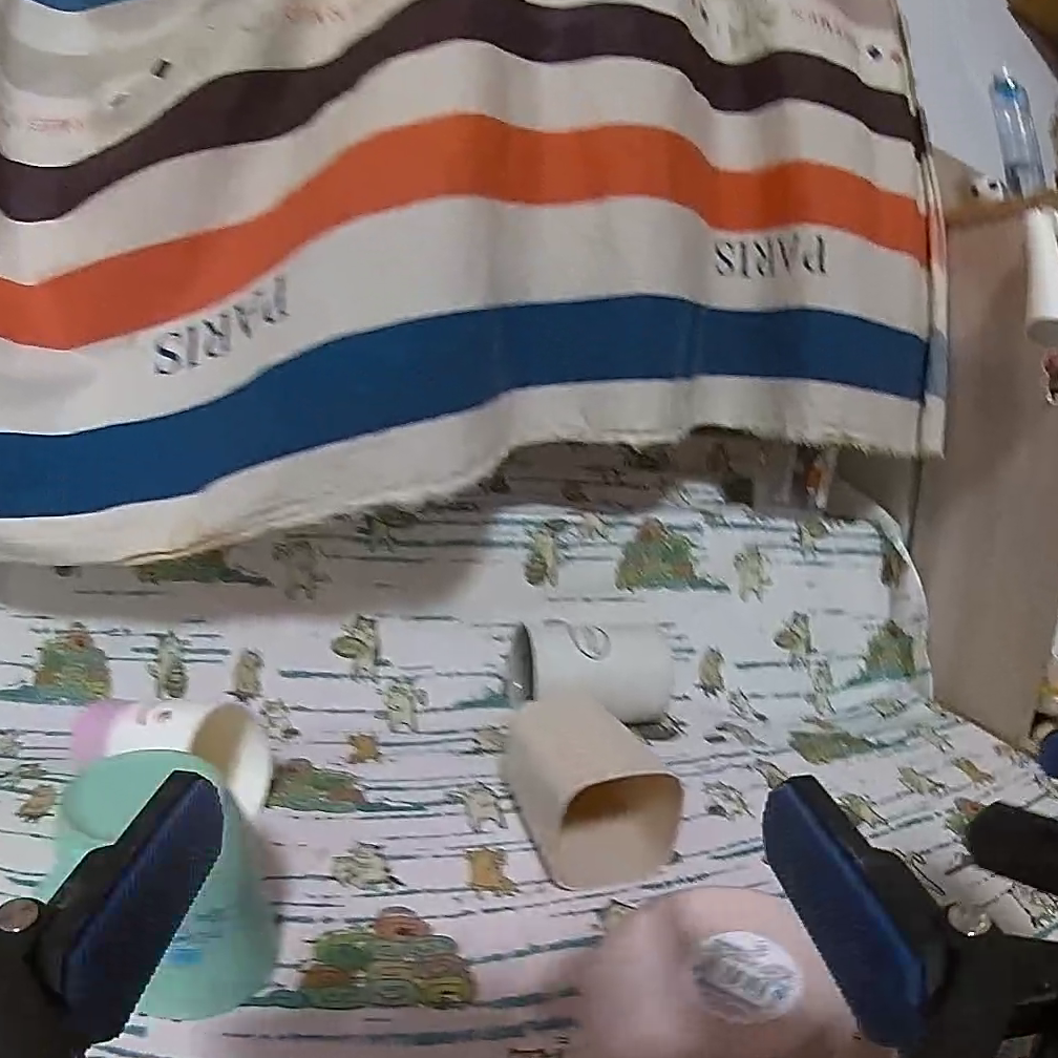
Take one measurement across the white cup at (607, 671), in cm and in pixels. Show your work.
Actual size ≈ 13.2 cm
Edges: (509, 667), (674, 675)
Size in pixels = √((674 - 509)² + (675 - 667)²) = 165 px
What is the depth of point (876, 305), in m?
0.455
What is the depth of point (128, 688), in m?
0.455
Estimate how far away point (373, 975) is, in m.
0.242
